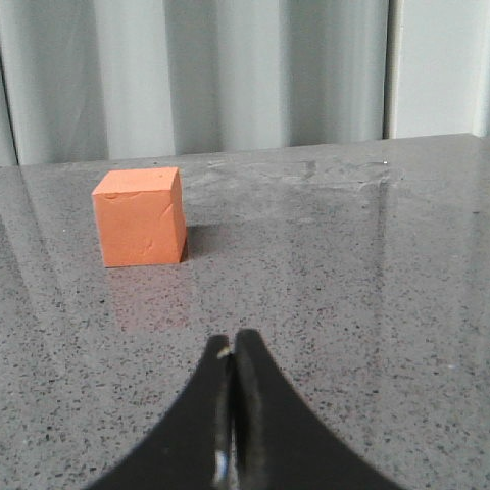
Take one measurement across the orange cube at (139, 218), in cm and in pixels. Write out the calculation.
Real span ≈ 8.0 cm
Opposite edges: (136, 170), (142, 263)
Span in pixels = √((142 - 136)² + (263 - 170)²) = 93 px
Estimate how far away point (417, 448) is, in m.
0.213
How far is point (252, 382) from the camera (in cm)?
8.9
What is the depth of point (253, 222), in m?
0.468
